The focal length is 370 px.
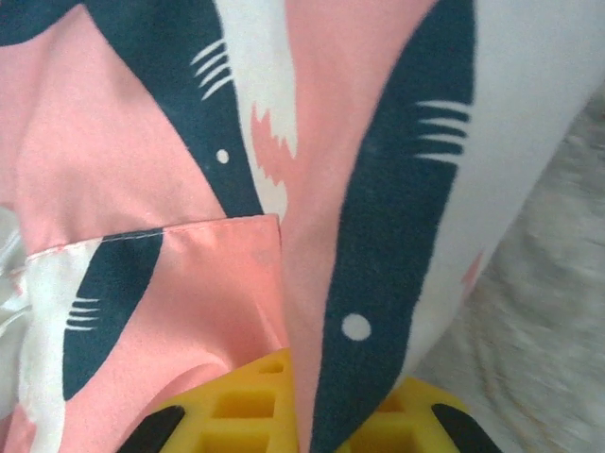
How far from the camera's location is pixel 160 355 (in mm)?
100

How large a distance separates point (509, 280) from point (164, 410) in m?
0.121

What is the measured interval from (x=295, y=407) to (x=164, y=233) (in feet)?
0.209

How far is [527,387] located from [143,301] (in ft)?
0.425

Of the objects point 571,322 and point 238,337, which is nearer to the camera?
point 238,337

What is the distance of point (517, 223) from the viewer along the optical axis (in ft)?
0.438

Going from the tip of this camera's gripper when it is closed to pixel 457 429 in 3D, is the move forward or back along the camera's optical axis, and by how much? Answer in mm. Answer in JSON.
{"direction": "back", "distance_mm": 38}

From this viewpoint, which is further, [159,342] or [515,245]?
[515,245]

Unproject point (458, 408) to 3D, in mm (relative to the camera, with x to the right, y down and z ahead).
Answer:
(26, 31, 62)

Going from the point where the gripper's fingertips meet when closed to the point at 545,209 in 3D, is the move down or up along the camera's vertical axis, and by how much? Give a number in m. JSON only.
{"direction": "up", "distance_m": 0.042}

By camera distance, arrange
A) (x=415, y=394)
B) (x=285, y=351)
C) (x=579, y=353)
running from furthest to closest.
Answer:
1. (x=579, y=353)
2. (x=285, y=351)
3. (x=415, y=394)

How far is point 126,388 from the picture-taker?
10.0 centimetres

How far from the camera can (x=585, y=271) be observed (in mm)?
122

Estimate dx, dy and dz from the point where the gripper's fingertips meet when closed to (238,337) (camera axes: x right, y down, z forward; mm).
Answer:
(-19, -5, 9)

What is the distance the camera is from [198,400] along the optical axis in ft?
0.214

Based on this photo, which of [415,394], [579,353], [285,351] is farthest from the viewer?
[579,353]

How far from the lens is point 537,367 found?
126 mm

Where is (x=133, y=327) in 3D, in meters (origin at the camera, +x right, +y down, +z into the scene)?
(-0.047, 0.027, 0.101)

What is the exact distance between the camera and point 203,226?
10.4 cm

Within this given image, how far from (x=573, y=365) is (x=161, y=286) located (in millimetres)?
134

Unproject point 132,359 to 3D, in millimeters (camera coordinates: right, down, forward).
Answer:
(-47, 36, 100)

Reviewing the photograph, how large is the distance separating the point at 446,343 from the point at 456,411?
0.086m

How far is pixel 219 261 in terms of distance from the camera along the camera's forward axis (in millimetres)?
104

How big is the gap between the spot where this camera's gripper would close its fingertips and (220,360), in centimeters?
2.5

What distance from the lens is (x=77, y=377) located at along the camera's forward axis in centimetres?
10.2

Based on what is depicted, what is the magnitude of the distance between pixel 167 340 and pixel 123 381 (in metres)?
0.017

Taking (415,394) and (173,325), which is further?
(173,325)
